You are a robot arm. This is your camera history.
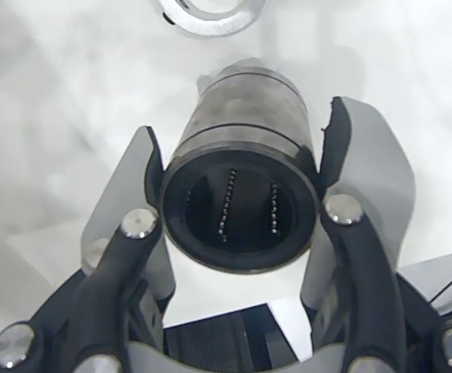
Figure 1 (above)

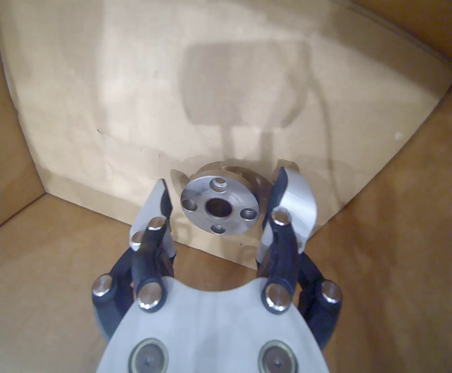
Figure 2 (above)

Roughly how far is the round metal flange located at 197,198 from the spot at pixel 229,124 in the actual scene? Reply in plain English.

Roughly 5.1 centimetres in a straight line.

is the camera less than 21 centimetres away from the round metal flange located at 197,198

Yes.

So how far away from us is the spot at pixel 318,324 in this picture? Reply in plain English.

Its depth is about 5.8 centimetres.

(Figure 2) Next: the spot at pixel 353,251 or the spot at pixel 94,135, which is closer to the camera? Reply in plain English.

The spot at pixel 353,251 sits closer.

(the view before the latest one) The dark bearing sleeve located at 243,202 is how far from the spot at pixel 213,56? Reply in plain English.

About 8.5 centimetres.

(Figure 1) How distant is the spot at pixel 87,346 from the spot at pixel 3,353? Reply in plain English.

Close to 1.9 centimetres.

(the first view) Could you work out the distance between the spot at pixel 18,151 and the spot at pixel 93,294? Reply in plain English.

~16.8 centimetres

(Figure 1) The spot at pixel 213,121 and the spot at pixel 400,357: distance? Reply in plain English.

About 7.4 centimetres.

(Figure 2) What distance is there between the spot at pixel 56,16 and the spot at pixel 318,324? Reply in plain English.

20.5 centimetres

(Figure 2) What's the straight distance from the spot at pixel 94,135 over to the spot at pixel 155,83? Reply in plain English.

The distance is about 7.1 centimetres.

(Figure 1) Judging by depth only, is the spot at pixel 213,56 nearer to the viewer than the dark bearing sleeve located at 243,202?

No.

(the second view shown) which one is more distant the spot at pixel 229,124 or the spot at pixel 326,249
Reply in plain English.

The spot at pixel 326,249 lies farther out.

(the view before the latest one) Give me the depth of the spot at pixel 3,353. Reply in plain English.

It's 7.5 centimetres away.

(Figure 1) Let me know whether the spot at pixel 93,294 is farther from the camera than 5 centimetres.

Yes.

